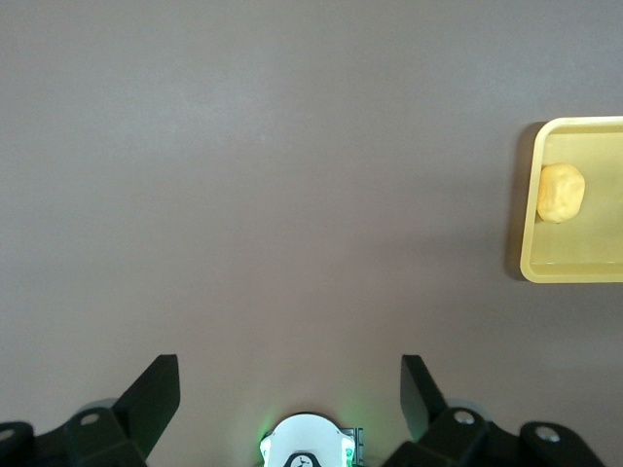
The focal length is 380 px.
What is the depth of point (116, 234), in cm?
65.2
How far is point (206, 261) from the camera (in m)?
0.656
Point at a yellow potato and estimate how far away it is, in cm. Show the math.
Pixel: (561, 187)
Endpoints: (561, 163), (561, 221)
Apparent size = 221 - 163 = 58 px
Actual size ≈ 8.8 cm
Depth = focal length · actual size / apparent size = 380 · 8.8 / 58 = 57.7 cm
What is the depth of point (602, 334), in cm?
65.4
